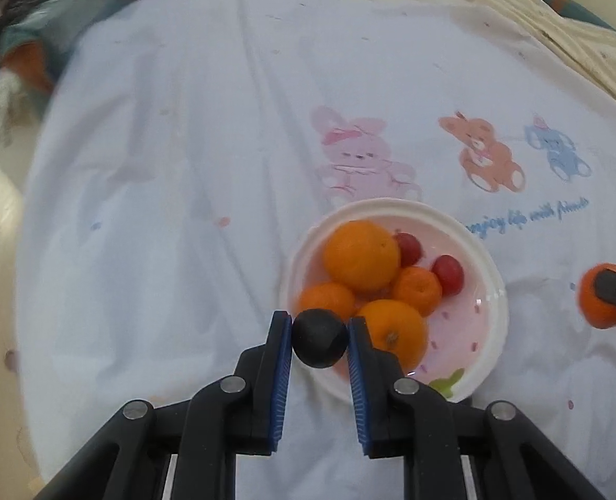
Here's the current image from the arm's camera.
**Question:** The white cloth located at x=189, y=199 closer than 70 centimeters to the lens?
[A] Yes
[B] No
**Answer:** A

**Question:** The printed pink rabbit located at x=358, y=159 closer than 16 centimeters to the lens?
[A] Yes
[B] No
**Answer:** B

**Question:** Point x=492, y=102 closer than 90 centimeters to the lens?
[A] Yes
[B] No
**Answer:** A

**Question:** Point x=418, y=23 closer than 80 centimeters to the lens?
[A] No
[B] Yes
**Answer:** B

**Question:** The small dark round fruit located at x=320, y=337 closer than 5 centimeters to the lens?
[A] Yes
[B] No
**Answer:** B

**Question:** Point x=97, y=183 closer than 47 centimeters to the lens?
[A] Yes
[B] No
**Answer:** A

